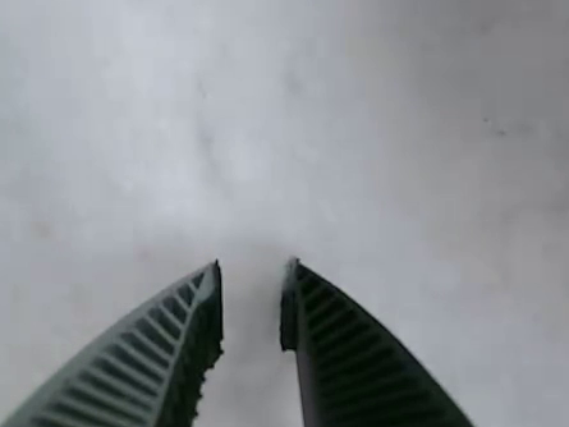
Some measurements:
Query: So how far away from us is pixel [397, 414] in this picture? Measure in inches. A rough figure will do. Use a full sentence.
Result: In camera coordinates, pixel [397, 414] has a depth of 4 in.
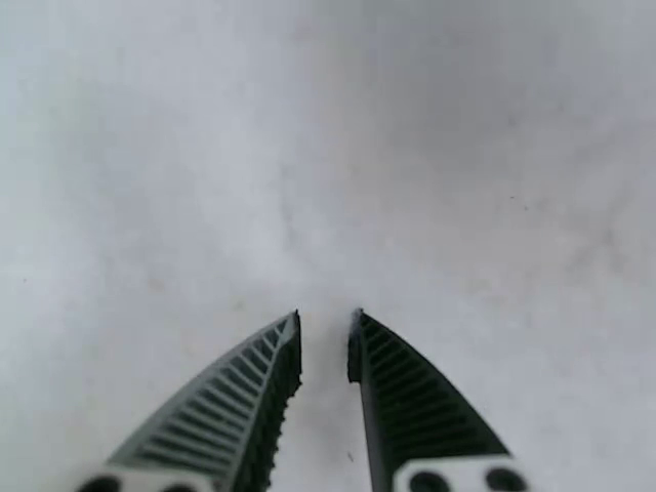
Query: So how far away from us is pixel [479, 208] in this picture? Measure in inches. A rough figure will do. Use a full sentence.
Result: In camera coordinates, pixel [479, 208] has a depth of 5 in.
